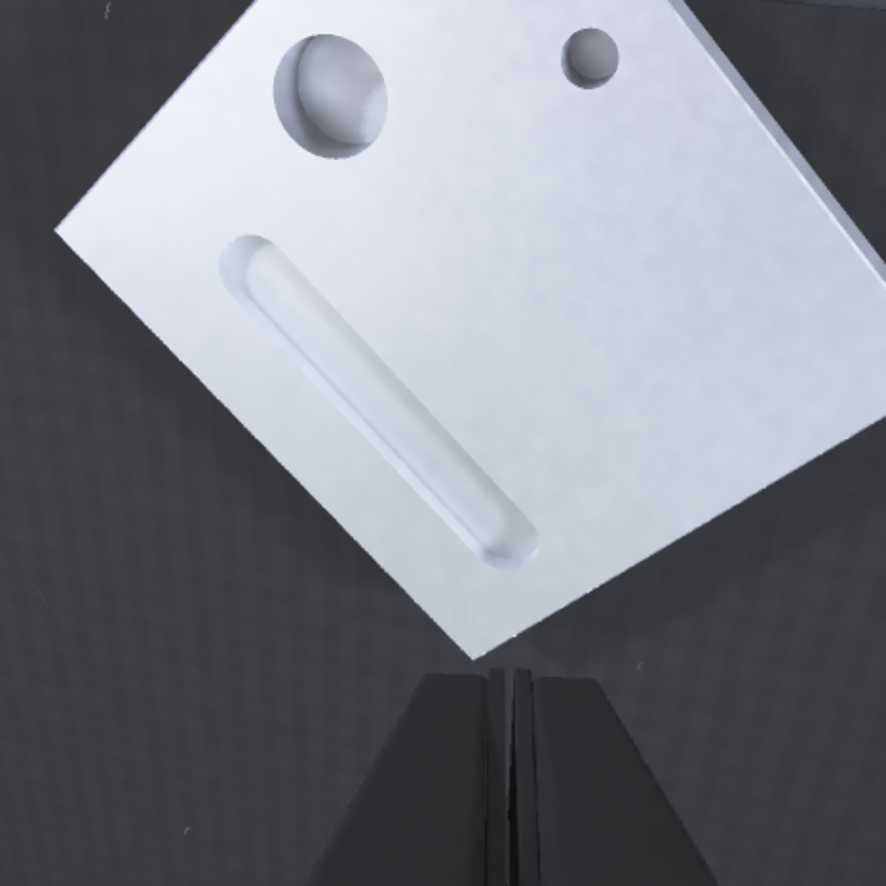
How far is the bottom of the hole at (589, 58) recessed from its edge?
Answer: 0.9 centimetres
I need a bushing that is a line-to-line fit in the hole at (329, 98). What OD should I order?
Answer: 1.9 centimetres
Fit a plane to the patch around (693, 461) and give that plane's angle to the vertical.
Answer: 90 degrees
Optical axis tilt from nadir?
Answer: 31 degrees
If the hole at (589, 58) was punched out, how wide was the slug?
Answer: 0.9 centimetres
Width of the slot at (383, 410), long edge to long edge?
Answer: 1.4 centimetres
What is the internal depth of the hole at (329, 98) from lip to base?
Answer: 1.1 centimetres
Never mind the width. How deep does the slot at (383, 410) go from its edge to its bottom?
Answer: 0.4 centimetres
